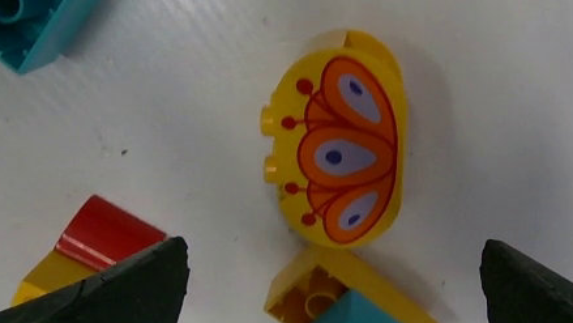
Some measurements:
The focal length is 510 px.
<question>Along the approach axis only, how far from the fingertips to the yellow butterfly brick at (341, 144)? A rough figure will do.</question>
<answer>Around 22 millimetres.</answer>
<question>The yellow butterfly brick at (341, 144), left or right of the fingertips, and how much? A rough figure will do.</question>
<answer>Right: 2 millimetres.</answer>
